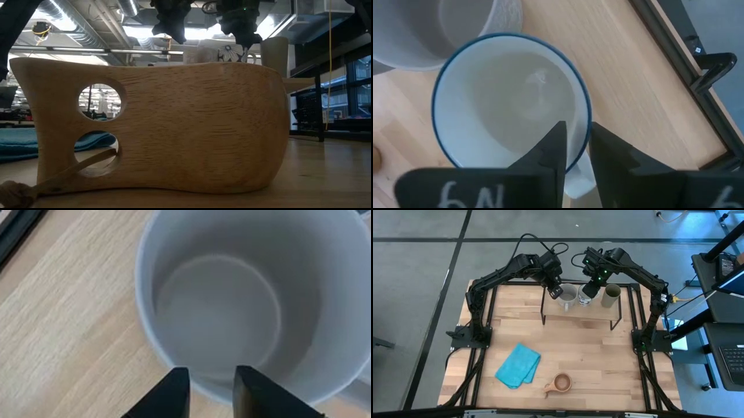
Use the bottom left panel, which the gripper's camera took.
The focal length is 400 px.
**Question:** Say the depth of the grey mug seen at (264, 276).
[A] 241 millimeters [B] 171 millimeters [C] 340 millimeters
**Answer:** A

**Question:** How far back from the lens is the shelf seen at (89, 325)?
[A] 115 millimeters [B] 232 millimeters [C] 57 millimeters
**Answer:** B

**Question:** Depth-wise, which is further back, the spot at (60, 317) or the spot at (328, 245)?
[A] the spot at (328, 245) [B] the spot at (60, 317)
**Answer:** B

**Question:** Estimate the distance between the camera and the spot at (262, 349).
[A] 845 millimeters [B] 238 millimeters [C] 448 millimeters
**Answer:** B

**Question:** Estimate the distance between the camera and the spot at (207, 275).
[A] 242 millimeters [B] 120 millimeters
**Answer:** A

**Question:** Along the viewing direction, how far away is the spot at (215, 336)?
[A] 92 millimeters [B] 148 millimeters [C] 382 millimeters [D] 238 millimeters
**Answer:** D

